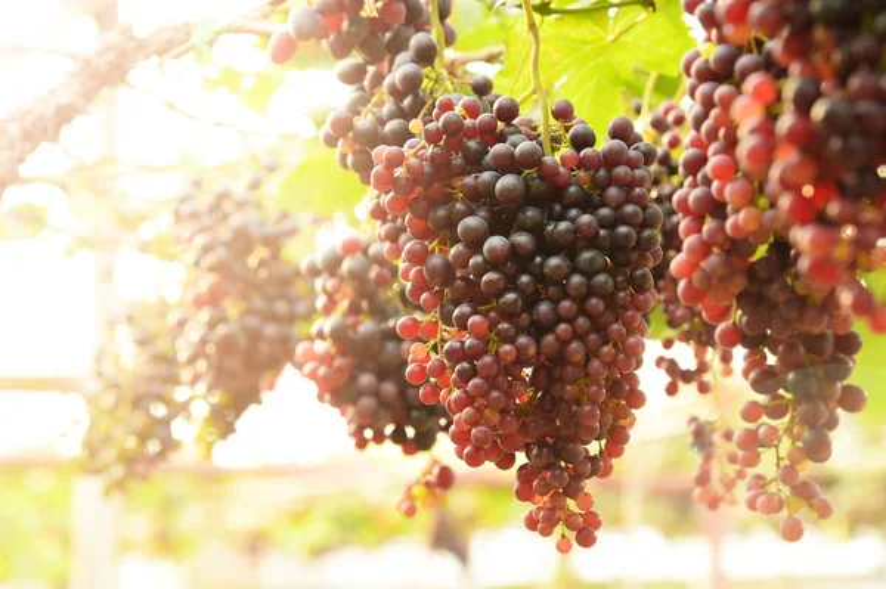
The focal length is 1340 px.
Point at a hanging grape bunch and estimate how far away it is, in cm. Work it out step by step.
Location: (526, 291)
Edge pixels: (495, 101), (566, 548)
Size in the image = sqrt((566 - 495)^2 + (548 - 101)^2) = 453 px
Actual size ≈ 23.5 cm
Distance from the camera = focal length * actual size / size in the image = 1340 * 23.5 / 453 = 69.5 cm
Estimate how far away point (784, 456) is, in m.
0.699
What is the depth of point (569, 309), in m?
0.676
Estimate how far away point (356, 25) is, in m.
0.796
